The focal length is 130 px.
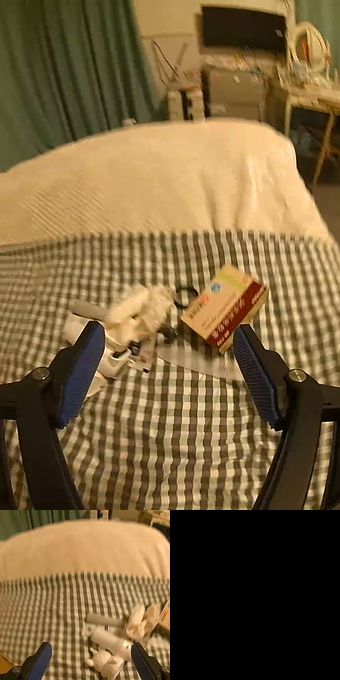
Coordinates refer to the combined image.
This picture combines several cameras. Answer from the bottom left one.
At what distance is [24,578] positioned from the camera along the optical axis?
37.0cm

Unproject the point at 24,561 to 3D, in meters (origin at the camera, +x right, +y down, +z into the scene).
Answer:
(-0.210, -0.122, 0.395)

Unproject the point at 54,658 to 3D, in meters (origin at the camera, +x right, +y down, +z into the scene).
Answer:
(-0.062, 0.124, 0.222)

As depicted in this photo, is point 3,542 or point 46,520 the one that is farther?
point 46,520

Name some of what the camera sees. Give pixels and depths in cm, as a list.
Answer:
- checked cloth (59,614): 29.2 cm
- white bottle (112,641): 21.9 cm
- white wad (106,662): 19.8 cm
- grey tube (104,621): 27.1 cm
- cream blanket (75,553): 39.5 cm

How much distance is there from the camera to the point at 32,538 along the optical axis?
0.459 metres

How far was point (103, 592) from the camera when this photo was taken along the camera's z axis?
1.085 feet

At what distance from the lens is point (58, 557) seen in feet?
1.277

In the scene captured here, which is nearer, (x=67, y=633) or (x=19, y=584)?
(x=67, y=633)

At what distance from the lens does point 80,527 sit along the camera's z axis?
1.533 ft

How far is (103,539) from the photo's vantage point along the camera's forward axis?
16.96 inches

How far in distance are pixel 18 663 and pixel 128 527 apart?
2.165 feet

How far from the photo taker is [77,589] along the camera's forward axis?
339 millimetres

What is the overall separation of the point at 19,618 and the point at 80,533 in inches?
14.06

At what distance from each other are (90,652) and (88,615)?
0.084 metres

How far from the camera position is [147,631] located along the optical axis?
0.717 ft

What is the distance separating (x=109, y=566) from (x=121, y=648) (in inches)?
9.91

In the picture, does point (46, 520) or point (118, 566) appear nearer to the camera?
point (118, 566)
